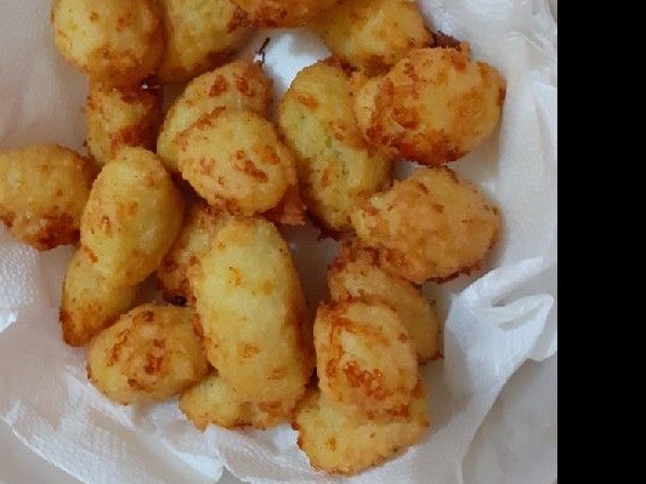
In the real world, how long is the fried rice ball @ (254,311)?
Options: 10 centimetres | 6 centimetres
6 centimetres
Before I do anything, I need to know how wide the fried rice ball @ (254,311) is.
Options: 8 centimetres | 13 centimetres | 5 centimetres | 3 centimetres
3 centimetres
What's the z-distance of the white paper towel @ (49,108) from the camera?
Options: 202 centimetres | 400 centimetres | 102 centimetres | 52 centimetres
52 centimetres
